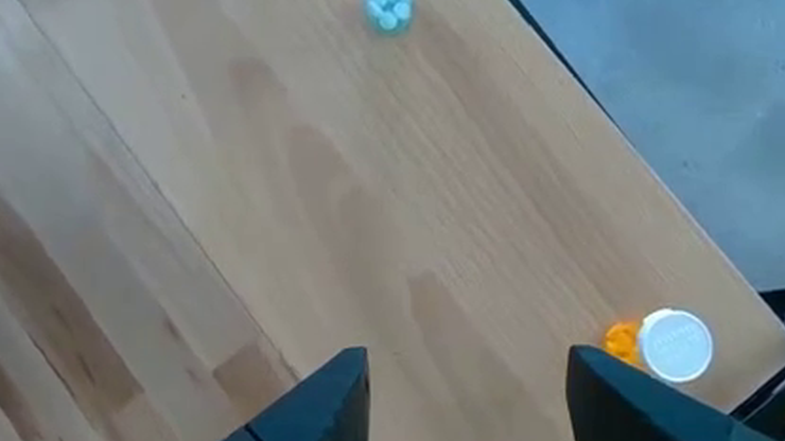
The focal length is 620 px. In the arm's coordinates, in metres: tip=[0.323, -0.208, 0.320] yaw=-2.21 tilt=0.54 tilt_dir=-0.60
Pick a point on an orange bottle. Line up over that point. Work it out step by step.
Orange bottle: pixel (664, 343)
Going straight down, the gripper lands at: (453, 375)
Gap right in the image: about 0.080 m
Gap up in the image: about 0.012 m
Image right, in the arm's axes = (cos(yaw), sin(yaw)) = (cos(-2.21), sin(-2.21)) = (-0.597, -0.803)
Image up, in the arm's axes = (-sin(yaw), cos(yaw)) = (0.803, -0.597)
Move = gap right * image right + gap up * image up = 0.080 * (-0.597, -0.803) + 0.012 * (0.803, -0.597) = (-0.038, -0.071) m
Goal = tip + move = (0.323, -0.208) + (-0.038, -0.071) = (0.285, -0.279) m
Length of the move = sqrt((-0.038)^2 + (-0.071)^2) = 0.081 m
Lined up before the move (within 0.02 m)? 0.081 >= 0.02, so no
